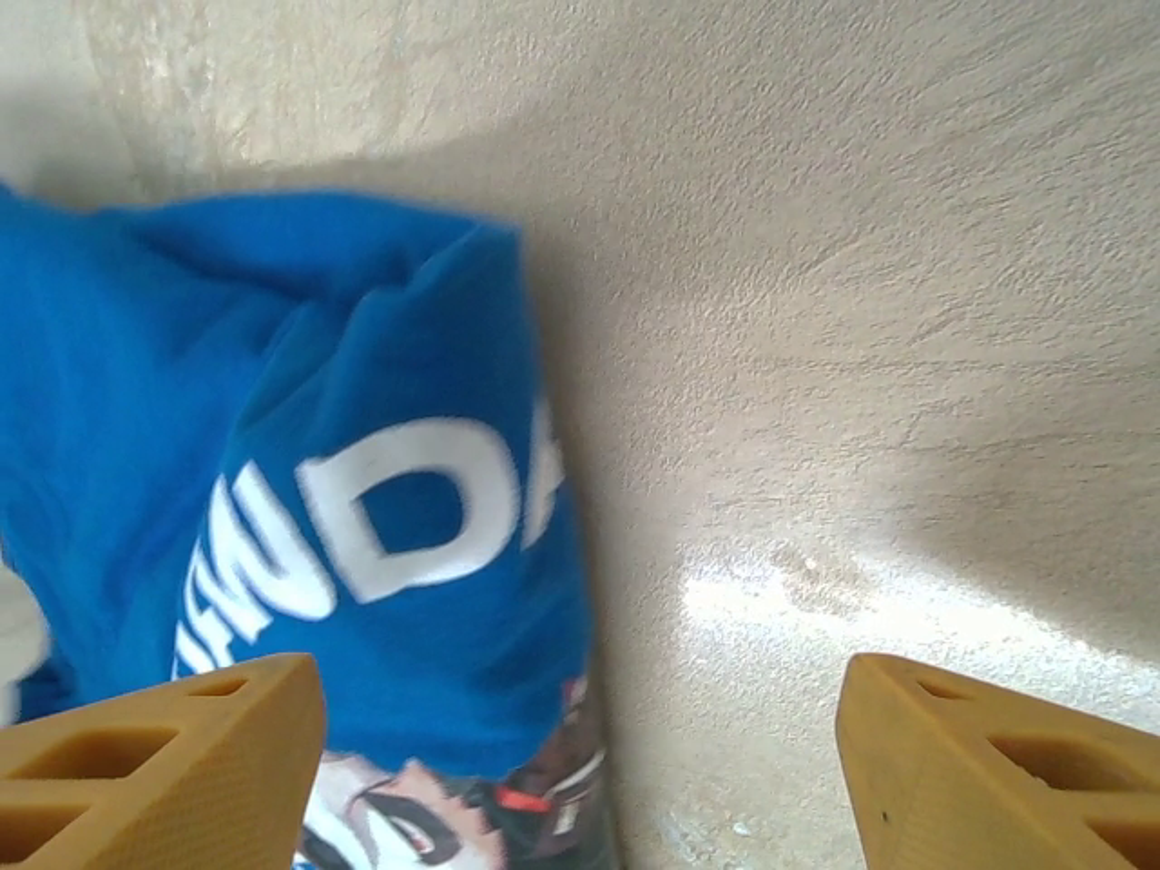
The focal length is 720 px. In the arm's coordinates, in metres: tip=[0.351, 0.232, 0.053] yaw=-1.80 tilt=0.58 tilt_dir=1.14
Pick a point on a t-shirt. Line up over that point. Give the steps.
T-shirt: pixel (280, 443)
Going straight down, the gripper lands at: (710, 553)
Offset right in the picture ≈ -0.052 m
Offset up in the picture ≈ 0.025 m
Picture right, in the arm's axes = (cos(yaw), sin(yaw)) = (cos(-1.80), sin(-1.80)) = (-0.227, -0.974)
Picture up, in the arm's axes = (-sin(yaw), cos(yaw)) = (0.974, -0.227)
Move = offset right · picture right + offset up · picture up = -0.052 · (-0.227, -0.974) + 0.025 · (0.974, -0.227) = (0.036, 0.045) m
Goal = tip + move = (0.351, 0.232) + (0.036, 0.045) = (0.387, 0.277) m
Distance to move = √(0.036² + 0.045²) = 0.058 m
Already lined up (within 0.02 m)? 0.058 ≥ 0.02, so no
